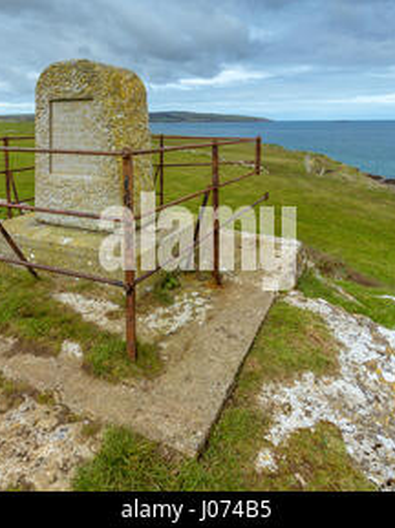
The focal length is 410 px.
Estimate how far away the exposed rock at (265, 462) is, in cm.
295.9
